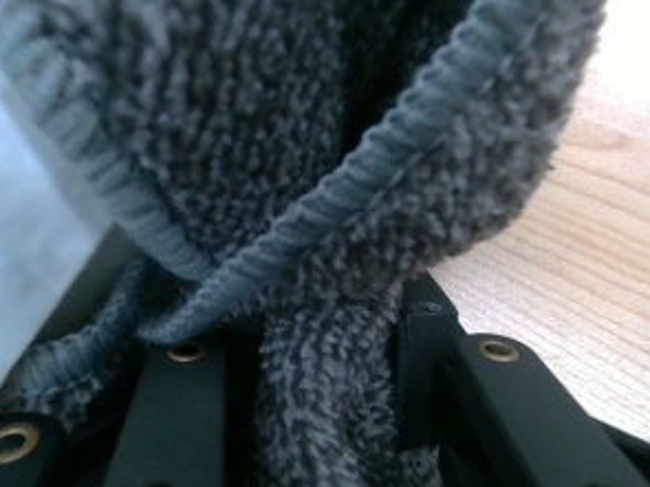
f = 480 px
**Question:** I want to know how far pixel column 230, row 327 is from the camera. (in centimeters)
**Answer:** 7.7 cm.

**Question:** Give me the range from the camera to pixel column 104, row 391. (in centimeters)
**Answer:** 6.9 cm.

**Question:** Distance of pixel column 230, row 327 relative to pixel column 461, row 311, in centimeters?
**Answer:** 7.3 cm.

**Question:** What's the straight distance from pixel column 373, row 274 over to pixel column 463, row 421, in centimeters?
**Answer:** 2.5 cm.

